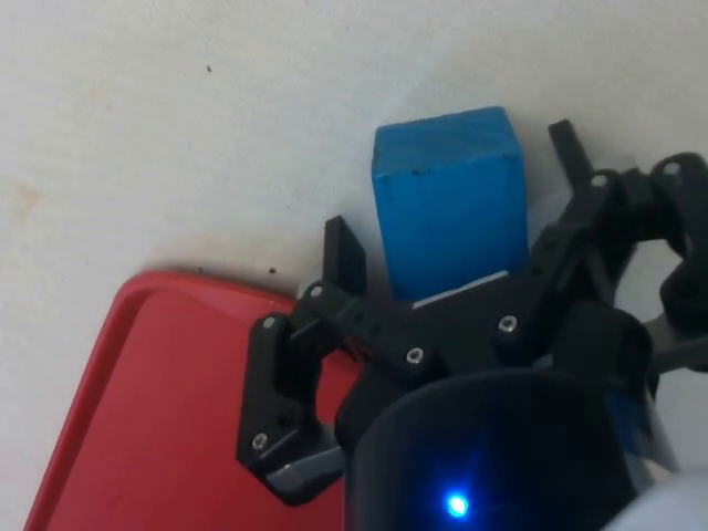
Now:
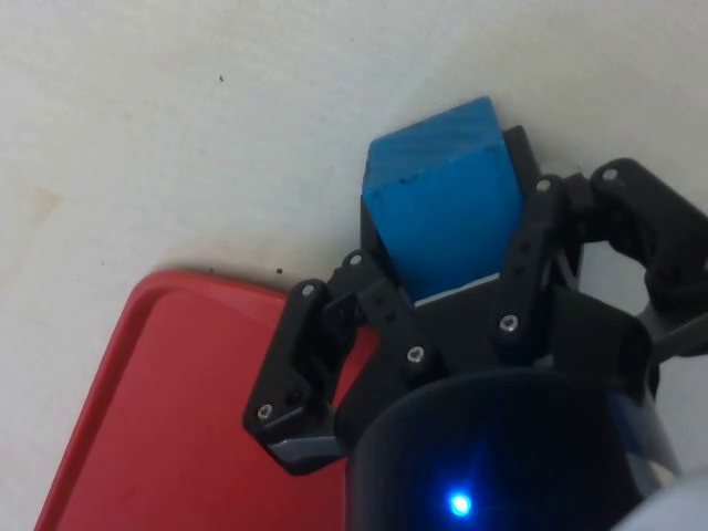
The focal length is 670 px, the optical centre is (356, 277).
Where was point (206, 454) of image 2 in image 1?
[197, 458]
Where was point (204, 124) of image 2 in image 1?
[191, 117]
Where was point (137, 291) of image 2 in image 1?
[123, 293]
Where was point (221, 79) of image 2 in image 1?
[209, 69]
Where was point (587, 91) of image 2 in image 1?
[598, 83]
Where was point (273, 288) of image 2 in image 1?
[265, 288]
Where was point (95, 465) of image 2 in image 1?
[83, 469]
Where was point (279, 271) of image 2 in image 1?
[272, 271]
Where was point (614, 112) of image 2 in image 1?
[626, 105]
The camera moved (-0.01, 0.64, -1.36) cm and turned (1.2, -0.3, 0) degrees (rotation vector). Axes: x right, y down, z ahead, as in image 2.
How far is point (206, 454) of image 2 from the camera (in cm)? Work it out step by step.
Same point in image 1: (197, 458)
Lens distortion: small
With the camera's turn undone = (197, 458) rotated by (-1.2, 0.3, 0) degrees = (200, 473)
Shift in y = 473 − 454 = 19 px
Pixels from centre = 473 − 277 = 196 px
Depth = (focal length × move down − pixels from centre × move ahead) / shift = (670 × 0.64 − 196 × (-1.36)) / 19 = (428.8 − (-266.56)) / 19 = 695.36 / 19 = 36.6 cm
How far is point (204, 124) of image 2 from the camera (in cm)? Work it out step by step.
Same point in image 1: (191, 117)
Lens distortion: small
With the camera's turn undone = (191, 117) rotated by (-1.2, 0.3, 0) degrees = (195, 132)
Shift in x = 195 − 204 = -9 px, too small to triangulate
Depth by eye ≈ 27.4 cm
